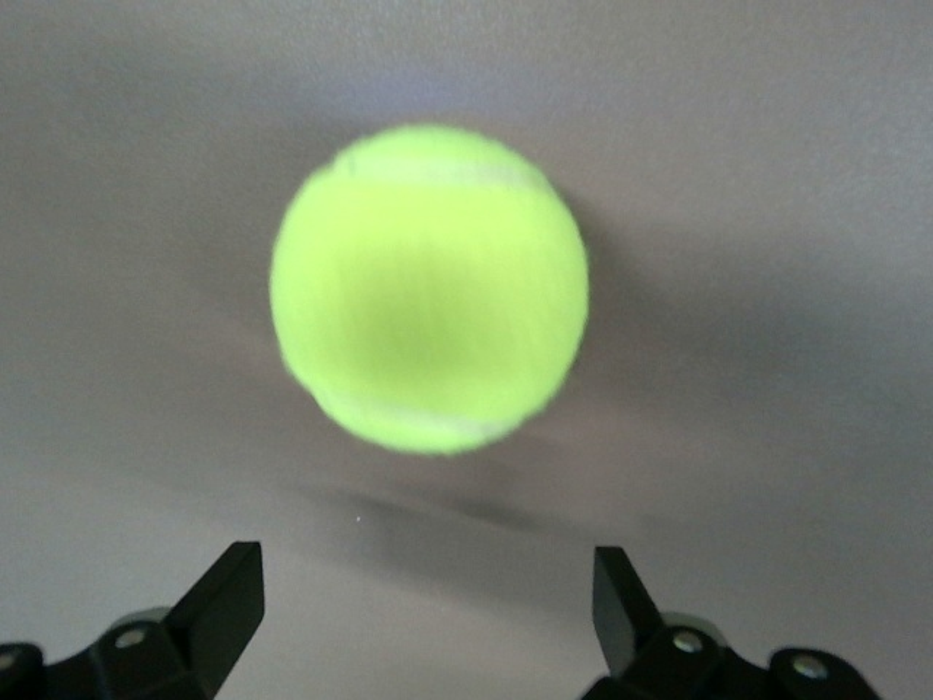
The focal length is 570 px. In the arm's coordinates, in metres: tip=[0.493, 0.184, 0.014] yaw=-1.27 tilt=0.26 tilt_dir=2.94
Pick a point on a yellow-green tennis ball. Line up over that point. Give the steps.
Yellow-green tennis ball: at (429, 285)
Going straight down, the gripper lands at: (441, 525)
Error right in the picture ~ 0.002 m
Error up in the picture ~ 0.081 m
Picture right, in the arm's axes = (cos(yaw), sin(yaw)) = (cos(-1.27), sin(-1.27)) = (0.296, -0.955)
Picture up, in the arm's axes = (-sin(yaw), cos(yaw)) = (0.955, 0.296)
Move = error right * picture right + error up * picture up = 0.002 * (0.296, -0.955) + 0.081 * (0.955, 0.296) = (0.078, 0.022) m
New position = tip + move = (0.493, 0.184) + (0.078, 0.022) = (0.571, 0.206) m
Length of the move = sqrt(0.078**2 + 0.022**2) = 0.081 m
Lined up before moving (within 0.02 m)? 0.081 >= 0.02, so no
